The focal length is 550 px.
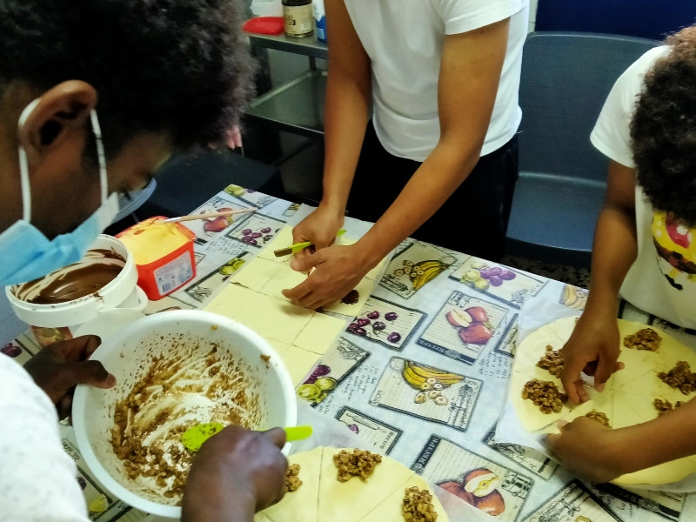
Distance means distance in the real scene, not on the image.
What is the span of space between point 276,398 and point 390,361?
0.67 feet

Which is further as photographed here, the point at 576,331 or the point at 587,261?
the point at 587,261

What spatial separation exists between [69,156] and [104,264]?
49 cm

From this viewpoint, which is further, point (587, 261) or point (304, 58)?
point (304, 58)

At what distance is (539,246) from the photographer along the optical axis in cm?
144

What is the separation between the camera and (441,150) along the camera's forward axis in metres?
0.95

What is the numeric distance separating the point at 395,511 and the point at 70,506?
384 millimetres

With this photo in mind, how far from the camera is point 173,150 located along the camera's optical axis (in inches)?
20.4

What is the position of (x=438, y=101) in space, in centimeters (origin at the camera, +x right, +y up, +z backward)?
(16, 28, -97)

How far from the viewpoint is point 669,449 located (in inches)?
26.2

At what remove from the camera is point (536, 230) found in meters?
1.52

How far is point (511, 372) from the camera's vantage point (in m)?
0.82

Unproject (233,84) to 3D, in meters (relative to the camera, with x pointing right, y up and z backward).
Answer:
(-0.10, 0.16, -0.49)

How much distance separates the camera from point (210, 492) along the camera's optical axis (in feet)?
1.88

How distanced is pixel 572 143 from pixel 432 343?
3.59 feet

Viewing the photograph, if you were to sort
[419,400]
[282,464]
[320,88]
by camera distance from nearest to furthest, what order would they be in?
[282,464] < [419,400] < [320,88]

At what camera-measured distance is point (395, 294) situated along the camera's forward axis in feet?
3.19

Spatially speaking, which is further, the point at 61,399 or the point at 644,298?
the point at 644,298

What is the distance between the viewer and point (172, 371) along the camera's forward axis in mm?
823

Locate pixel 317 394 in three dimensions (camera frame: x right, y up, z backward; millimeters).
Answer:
(-45, -196, -806)

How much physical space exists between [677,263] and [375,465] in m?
0.58

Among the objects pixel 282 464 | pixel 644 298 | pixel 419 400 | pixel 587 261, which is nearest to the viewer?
pixel 282 464

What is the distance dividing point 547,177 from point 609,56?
0.38 m
